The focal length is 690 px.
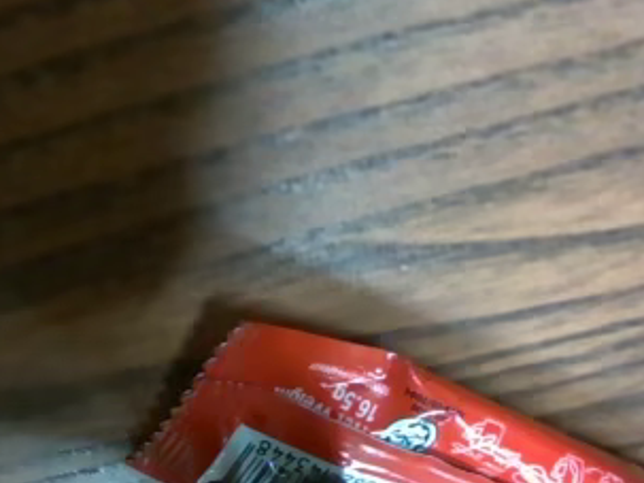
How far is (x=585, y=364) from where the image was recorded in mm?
110

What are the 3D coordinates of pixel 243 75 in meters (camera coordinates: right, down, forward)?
(-0.009, -0.018, 0.078)

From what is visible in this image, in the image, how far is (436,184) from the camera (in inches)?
3.54

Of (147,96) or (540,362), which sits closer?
(147,96)

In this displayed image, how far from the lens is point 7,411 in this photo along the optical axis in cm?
8.5

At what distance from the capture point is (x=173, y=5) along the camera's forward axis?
0.073 meters

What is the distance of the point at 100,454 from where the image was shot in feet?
0.299

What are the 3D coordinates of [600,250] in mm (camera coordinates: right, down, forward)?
(39, 1, 102)

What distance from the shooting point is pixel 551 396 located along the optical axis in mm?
110

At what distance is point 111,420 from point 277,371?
0.024 meters

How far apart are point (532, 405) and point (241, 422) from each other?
49mm

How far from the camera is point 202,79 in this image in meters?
0.077

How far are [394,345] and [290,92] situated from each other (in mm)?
39

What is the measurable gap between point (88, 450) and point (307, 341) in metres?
0.033

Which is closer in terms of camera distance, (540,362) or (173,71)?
(173,71)

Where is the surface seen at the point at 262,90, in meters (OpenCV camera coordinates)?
(-0.007, -0.017, 0.079)

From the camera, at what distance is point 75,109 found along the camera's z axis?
74 mm

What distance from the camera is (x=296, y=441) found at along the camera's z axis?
8.8 cm

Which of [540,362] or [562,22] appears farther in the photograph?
[540,362]

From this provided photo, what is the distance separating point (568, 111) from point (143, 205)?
5.5 cm

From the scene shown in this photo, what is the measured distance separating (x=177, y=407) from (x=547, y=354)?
5.6cm
